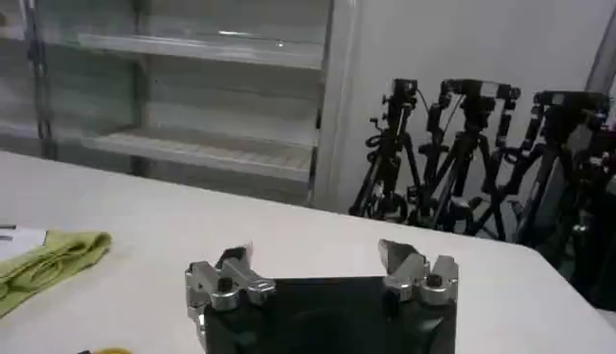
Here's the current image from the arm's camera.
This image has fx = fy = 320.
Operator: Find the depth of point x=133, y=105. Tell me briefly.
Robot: Roughly 1.455 meters.
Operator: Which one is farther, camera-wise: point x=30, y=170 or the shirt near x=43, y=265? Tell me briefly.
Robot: Farther: point x=30, y=170
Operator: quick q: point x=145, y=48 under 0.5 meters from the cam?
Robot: nope
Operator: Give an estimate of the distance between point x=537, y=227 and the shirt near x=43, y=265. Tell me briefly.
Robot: 1.273 meters or so.
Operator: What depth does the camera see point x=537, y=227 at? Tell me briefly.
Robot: Maybe 1.061 meters.
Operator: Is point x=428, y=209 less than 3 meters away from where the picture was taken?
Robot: yep
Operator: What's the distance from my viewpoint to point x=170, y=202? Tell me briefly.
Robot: Roughly 0.566 meters from the viewpoint.
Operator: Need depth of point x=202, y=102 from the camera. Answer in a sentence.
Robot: It's about 1.447 meters away.
